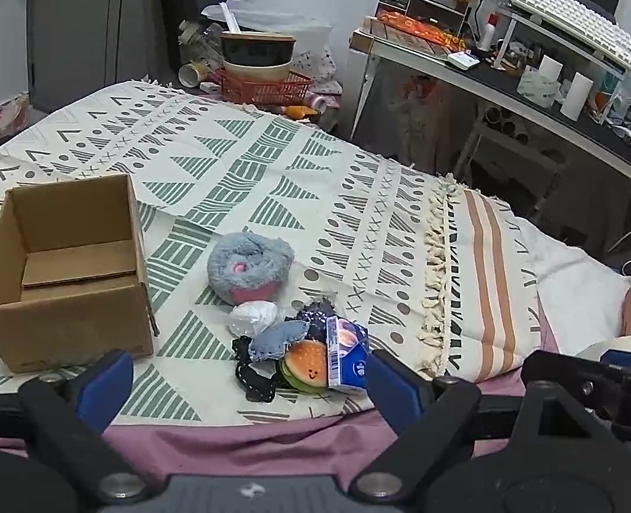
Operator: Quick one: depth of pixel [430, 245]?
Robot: approximately 69.2 cm
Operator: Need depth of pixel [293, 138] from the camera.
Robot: approximately 82.7 cm
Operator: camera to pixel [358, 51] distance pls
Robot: approximately 77.9 cm
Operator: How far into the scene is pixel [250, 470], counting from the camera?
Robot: approximately 35.6 cm
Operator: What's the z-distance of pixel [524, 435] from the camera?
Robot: approximately 7.2 cm
